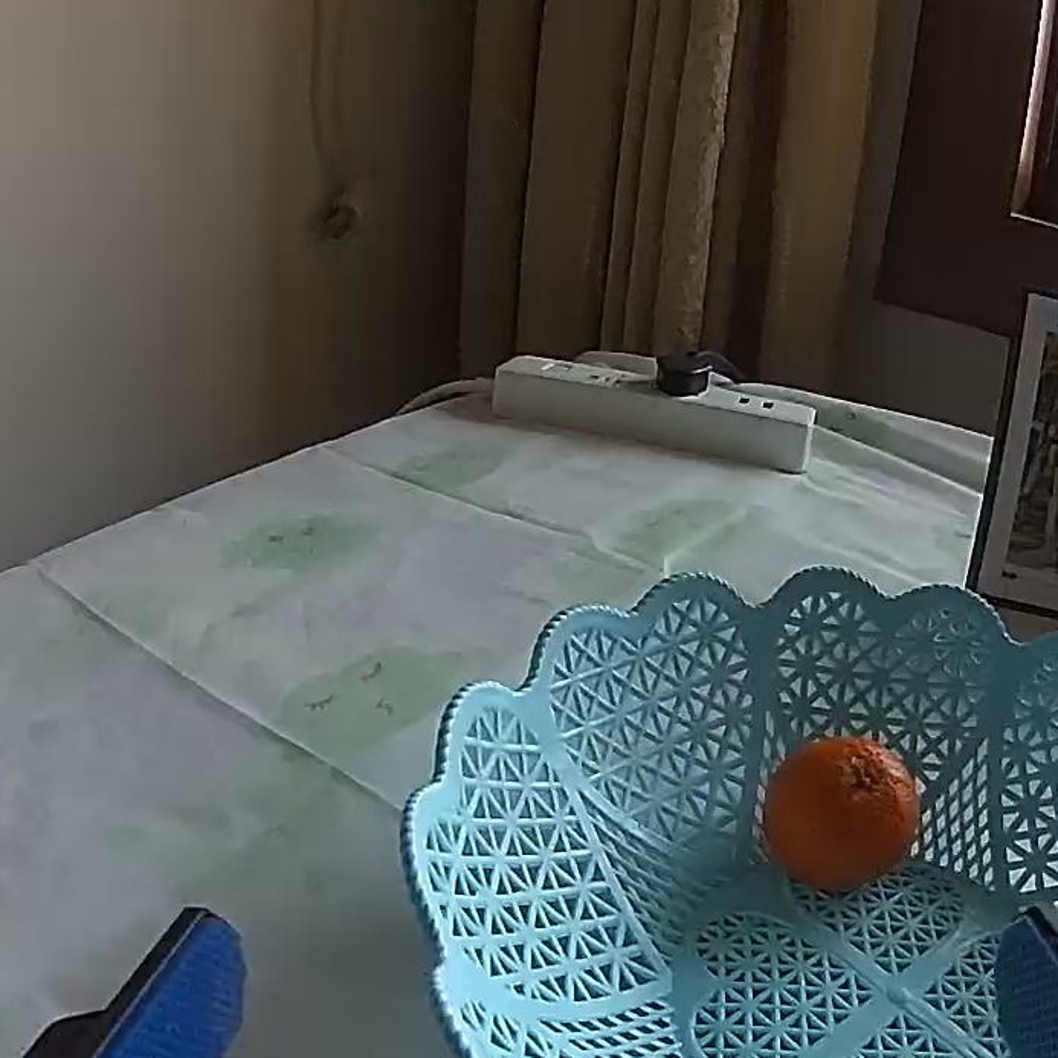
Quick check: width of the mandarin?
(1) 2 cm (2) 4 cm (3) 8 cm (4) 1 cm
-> 2
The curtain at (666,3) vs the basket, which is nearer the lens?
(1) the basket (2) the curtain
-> 1
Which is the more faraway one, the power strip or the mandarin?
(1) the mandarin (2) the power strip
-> 2
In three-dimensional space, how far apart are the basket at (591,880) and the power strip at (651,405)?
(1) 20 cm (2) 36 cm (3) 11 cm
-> 2
